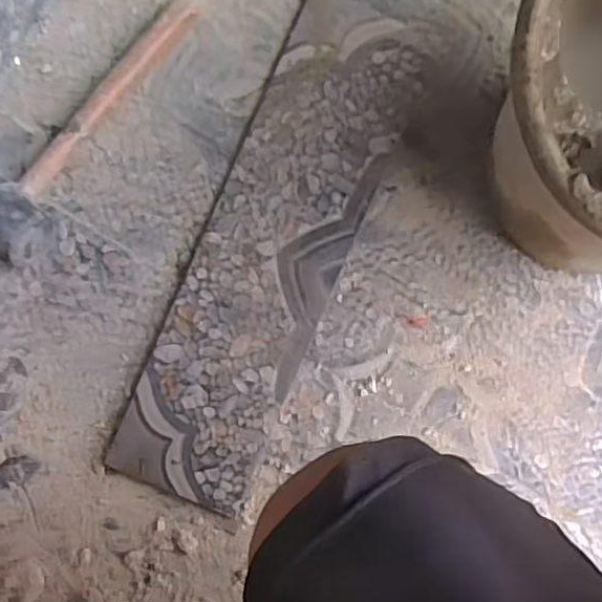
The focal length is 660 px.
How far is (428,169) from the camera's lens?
701 mm

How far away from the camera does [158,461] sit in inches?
23.42

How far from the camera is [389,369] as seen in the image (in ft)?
2.131

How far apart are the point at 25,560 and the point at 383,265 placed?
443mm

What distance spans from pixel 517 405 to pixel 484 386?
3.9 centimetres

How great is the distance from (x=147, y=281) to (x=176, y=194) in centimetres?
8.9

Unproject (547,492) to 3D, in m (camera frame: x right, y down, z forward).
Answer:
(0.243, 0.194, 0.635)

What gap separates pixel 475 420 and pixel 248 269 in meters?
0.265

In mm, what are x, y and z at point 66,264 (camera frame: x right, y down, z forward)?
(-225, -26, 643)

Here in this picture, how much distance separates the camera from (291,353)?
63.4cm

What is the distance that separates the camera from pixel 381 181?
2.247 ft

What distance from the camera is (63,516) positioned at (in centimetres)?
58.1

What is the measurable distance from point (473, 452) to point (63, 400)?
40.0 centimetres

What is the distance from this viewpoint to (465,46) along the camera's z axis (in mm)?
731

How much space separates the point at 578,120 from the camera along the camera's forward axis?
62.6cm

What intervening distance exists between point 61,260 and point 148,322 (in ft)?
0.327

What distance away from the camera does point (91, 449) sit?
602 mm

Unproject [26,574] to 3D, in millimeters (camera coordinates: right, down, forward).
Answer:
(-258, 254, 560)
